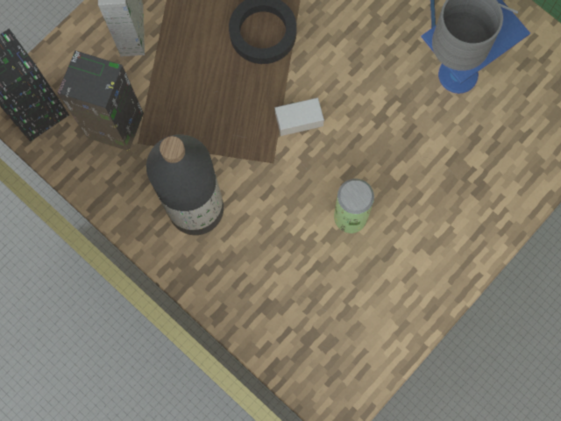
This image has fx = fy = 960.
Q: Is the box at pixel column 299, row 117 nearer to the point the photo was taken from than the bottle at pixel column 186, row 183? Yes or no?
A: No
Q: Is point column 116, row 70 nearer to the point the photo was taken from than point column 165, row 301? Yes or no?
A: Yes
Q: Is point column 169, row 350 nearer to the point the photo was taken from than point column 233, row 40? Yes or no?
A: No
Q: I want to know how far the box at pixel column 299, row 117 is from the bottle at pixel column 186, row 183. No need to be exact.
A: Approx. 0.3 m
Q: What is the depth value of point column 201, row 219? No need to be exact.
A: Approx. 1.4 m
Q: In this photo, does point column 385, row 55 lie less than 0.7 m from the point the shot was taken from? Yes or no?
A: No
